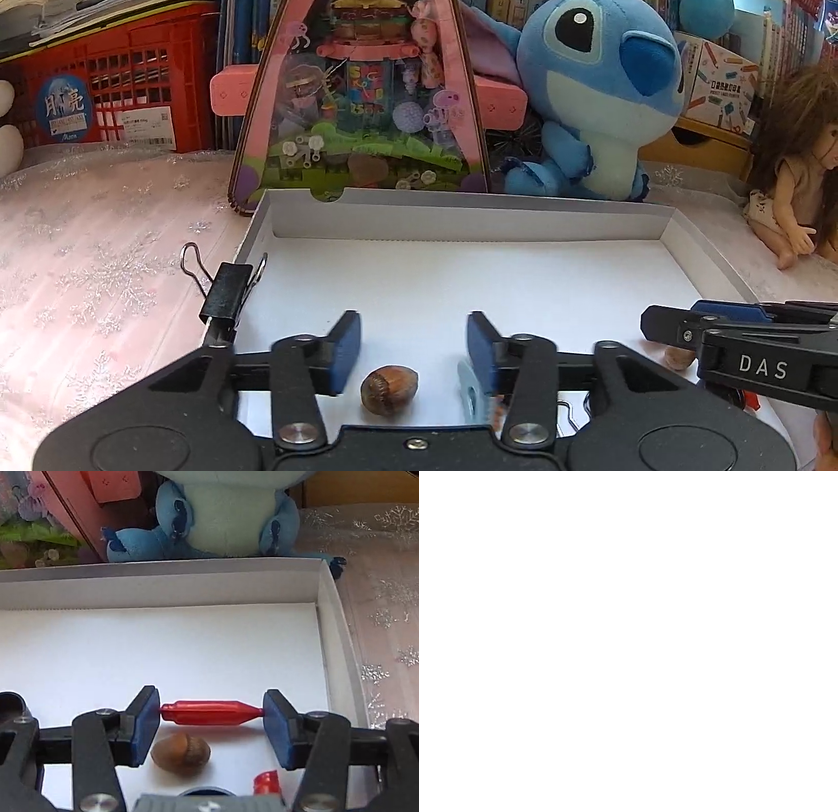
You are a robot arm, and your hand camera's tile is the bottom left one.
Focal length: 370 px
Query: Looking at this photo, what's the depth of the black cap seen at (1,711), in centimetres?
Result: 18.0 cm
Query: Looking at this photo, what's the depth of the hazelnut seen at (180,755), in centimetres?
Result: 15.3 cm
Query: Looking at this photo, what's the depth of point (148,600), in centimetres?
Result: 24.3 cm
